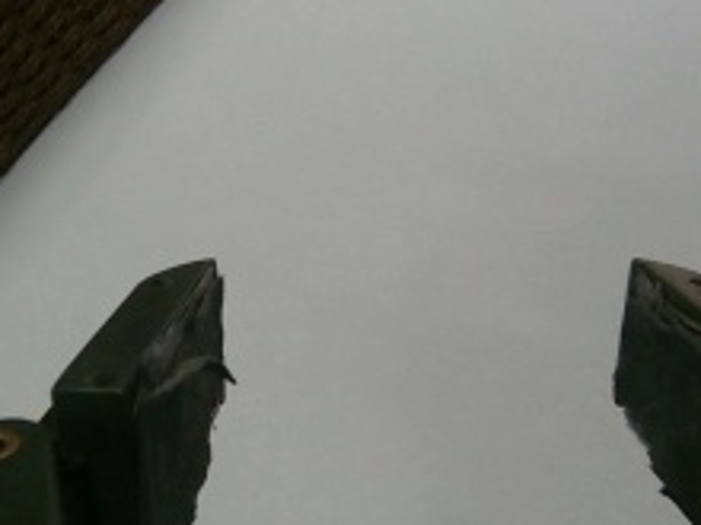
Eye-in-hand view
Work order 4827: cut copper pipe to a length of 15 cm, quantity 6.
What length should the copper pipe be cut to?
15 cm
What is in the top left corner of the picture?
It is a dark brown surface with a woven-looking texture.
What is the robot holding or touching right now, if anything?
It isn't holding anything.
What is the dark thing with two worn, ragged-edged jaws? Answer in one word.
Gripper
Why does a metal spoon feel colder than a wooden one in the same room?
Metal conducts heat away from your hand faster than wood does.
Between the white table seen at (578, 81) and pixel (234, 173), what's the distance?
About 152 millimeters apart.
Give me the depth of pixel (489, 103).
Roughly 276 millimeters from the viewpoint.
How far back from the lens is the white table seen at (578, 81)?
The white table seen at (578, 81) sits about 263 millimeters away.
